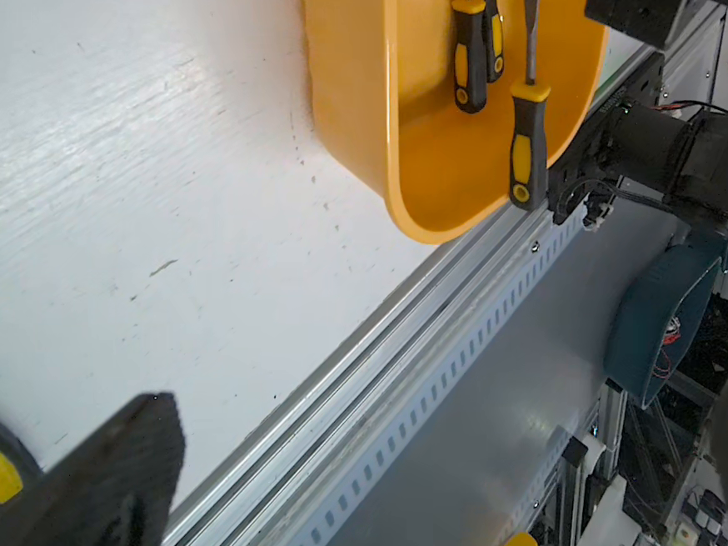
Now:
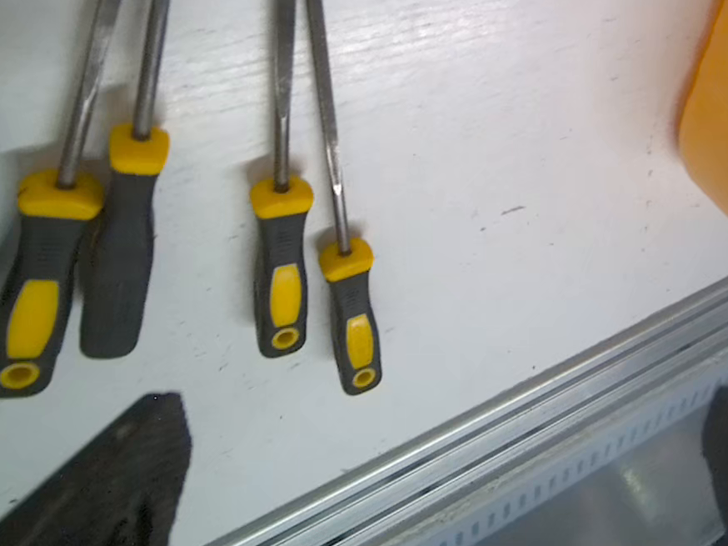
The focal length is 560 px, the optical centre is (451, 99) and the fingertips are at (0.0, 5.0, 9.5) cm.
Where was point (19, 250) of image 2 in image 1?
out of view
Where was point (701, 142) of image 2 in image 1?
[332, 136]
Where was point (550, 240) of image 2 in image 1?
[227, 277]
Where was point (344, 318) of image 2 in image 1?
out of view
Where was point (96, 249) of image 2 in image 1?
out of view
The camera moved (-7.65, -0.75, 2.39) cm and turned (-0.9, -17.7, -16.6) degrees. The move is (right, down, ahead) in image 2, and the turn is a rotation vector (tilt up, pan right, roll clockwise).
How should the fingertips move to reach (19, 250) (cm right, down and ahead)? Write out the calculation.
Match in image 1: out of view, so can't triangulate
Depth by eye ≈ 13.1 cm
Right of the camera ≈ -10.1 cm
Down from the camera ≈ 3.3 cm
Offset = (right, down, depth) − fingertips = (-10.1, 3.3, 13.1) − (0.0, 5.0, 9.5) = (-10.1, -1.7, 3.6) cm
Would closing now pinch that exact spot? no
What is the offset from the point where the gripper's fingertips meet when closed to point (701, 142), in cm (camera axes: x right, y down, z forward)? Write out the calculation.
Match in image 1: (332, 136)
Lens distortion: small
With the camera's turn undone = (332, 136) rotated by (0.9, 17.7, 16.6) degrees = (500, 117)
Disparity in x = 500 − 701 = -201 px
Pixels from centre = 500 − 451 = 49 px
Depth = (focal length × move right − pixels from centre × move ahead) / disparity = (560 × (-7.65) − 49 × 2.39) / (-201) = (-4284 − 117.11) / (-201) = -4401.11 / (-201) = 21.9 cm
Right of the camera = (x − centre x) × depth / focal length = (701 − 451) × 21.9 / 560 = 9.8 cm
Down from the camera = (y − centre y) × depth / focal length = (142 − 99) × 21.9 / 560 = 1.7 cm
Offset = (right, down, depth) − fingertips = (9.8, 1.7, 21.9) − (0.0, 5.0, 9.5) = (9.8, -3.3, 12.4) cm
Would closing now pinch that exact spot? no
